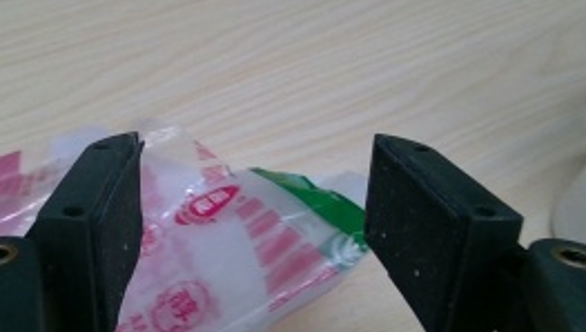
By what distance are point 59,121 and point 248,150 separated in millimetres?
109

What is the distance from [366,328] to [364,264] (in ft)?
0.098

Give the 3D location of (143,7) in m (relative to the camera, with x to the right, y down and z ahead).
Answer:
(-0.108, -0.114, 0.339)

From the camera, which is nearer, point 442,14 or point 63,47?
point 63,47

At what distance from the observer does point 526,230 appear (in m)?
0.243

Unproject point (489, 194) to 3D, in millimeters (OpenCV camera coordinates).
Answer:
(33, 5, 87)

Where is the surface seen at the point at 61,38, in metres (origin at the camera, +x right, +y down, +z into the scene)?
(-0.156, -0.086, 0.308)

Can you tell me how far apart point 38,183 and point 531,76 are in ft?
0.952

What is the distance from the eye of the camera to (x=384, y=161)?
105 mm

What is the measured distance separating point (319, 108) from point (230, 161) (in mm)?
66

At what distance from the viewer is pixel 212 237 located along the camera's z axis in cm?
17.8

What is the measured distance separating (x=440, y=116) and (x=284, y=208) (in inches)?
5.83

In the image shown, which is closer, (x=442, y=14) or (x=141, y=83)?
(x=141, y=83)

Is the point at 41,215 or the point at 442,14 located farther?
the point at 442,14

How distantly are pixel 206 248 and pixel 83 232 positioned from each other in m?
0.107

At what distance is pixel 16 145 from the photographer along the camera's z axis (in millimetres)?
244

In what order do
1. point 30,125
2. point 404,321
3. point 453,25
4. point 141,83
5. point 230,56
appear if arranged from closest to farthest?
point 404,321, point 30,125, point 141,83, point 230,56, point 453,25

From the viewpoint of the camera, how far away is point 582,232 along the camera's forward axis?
22.1cm

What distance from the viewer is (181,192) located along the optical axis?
0.193 meters

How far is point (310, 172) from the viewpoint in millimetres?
253

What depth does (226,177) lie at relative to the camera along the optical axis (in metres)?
0.209

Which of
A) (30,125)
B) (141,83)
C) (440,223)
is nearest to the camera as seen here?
(440,223)

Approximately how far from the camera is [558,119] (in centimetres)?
29.8
